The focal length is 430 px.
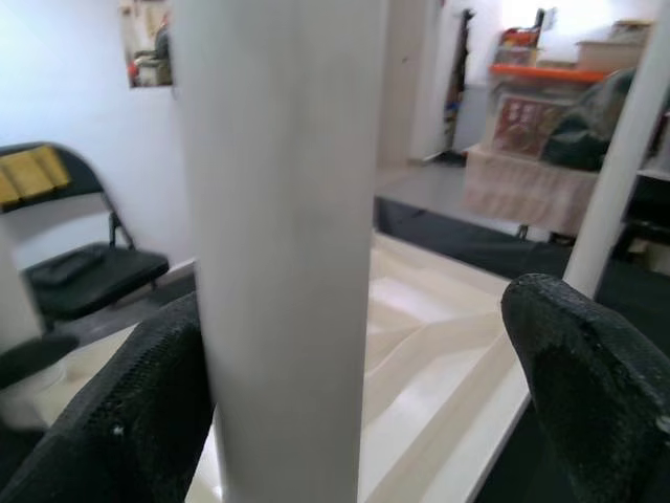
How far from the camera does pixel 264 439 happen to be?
7.8cm

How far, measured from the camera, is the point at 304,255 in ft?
0.219

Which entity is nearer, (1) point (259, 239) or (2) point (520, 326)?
(1) point (259, 239)

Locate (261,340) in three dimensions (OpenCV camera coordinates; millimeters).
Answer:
(-12, 16, 70)

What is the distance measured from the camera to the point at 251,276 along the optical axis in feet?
0.221

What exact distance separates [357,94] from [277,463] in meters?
0.067

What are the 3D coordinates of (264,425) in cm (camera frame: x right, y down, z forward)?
(-1.3, 3.3, 7.7)

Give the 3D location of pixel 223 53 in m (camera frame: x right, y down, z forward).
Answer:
(-0.016, -0.027, 0.061)

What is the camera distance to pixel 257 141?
0.204 ft

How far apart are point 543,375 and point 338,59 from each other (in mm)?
68

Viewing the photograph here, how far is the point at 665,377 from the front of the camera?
0.061 metres

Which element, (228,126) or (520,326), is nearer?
(228,126)

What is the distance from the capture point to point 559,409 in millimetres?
75

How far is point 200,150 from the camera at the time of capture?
65mm

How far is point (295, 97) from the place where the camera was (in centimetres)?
6.1

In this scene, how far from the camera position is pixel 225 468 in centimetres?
8.5

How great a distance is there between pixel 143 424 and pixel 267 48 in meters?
0.057

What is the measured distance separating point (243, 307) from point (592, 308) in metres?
0.061
